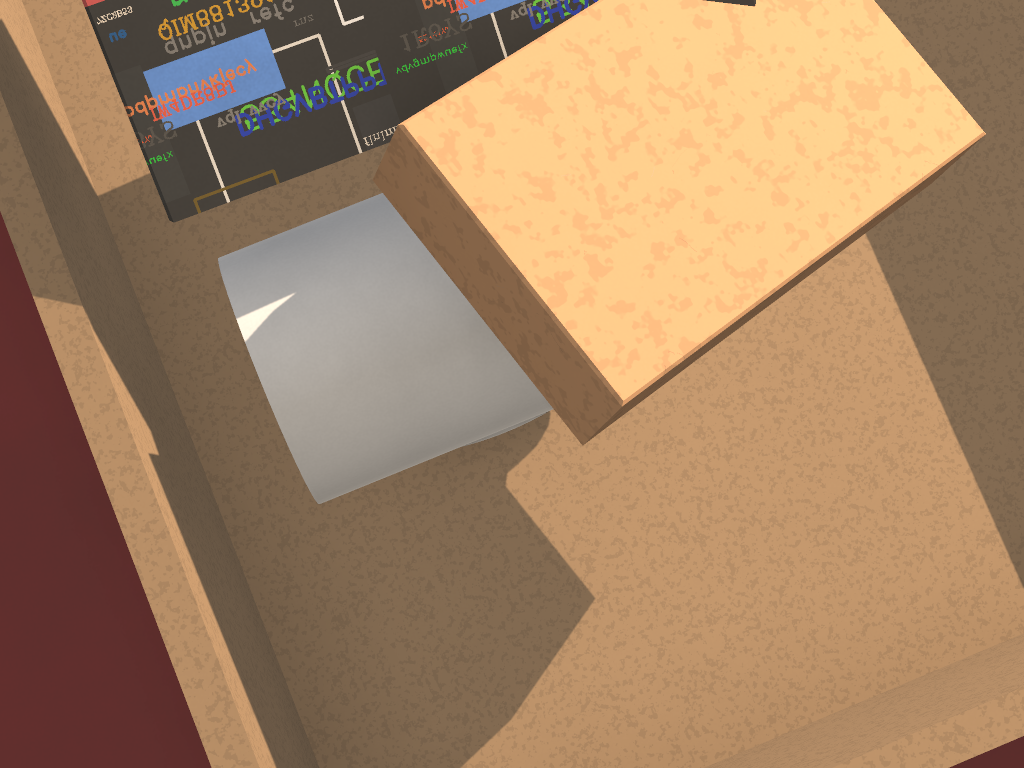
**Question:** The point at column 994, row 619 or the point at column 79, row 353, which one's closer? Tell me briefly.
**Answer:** That's the point at column 79, row 353.

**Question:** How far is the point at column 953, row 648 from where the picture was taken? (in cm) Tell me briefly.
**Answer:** It's 55.7 cm away.

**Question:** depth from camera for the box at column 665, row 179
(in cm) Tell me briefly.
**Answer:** Close to 43.8 cm.

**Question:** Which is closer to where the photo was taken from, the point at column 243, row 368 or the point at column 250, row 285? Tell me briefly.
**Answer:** The point at column 250, row 285, by the look of it.

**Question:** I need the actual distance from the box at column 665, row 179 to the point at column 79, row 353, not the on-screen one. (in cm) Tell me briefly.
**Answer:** Just about 14.8 cm.

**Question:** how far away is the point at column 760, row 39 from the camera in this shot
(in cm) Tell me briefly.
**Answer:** Its depth is about 45.8 cm.

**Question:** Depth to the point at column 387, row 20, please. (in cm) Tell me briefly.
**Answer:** It's about 44.0 cm away.

